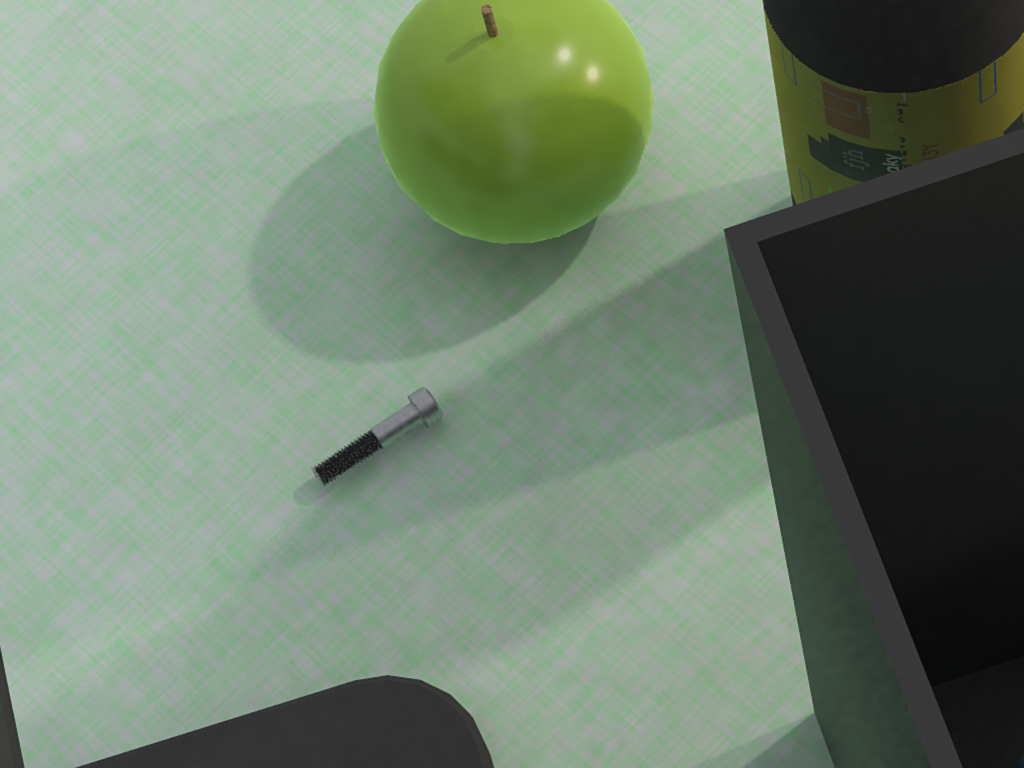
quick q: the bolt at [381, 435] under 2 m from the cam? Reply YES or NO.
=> YES
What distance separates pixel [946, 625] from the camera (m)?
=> 0.674
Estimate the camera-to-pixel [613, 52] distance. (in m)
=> 0.736
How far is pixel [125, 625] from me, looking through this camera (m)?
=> 0.744
